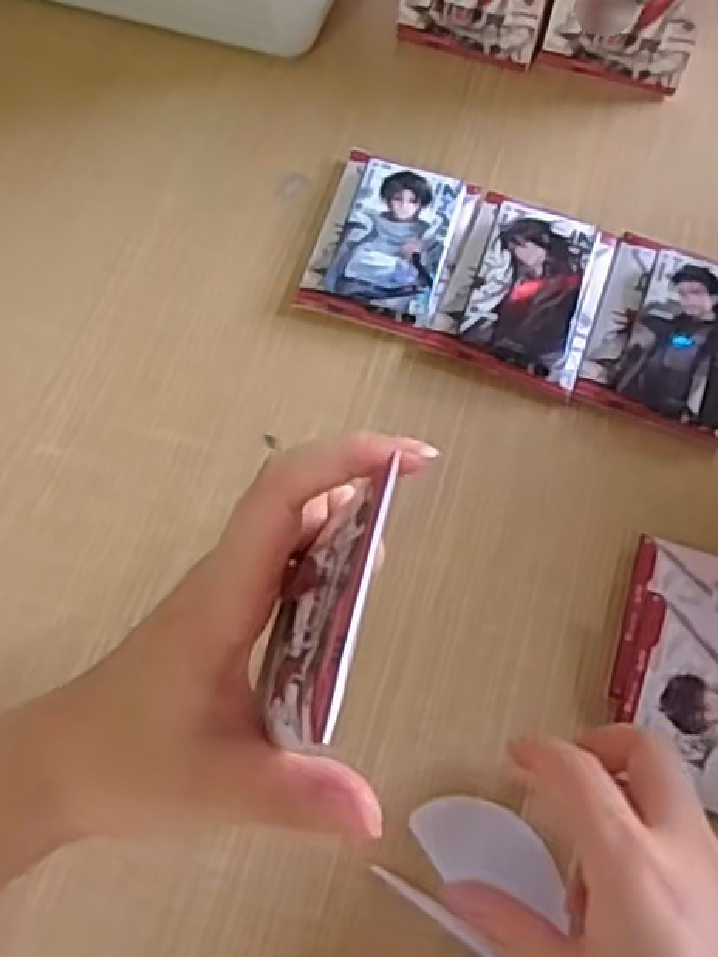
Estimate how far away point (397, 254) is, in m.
0.483
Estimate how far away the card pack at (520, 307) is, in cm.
48.1
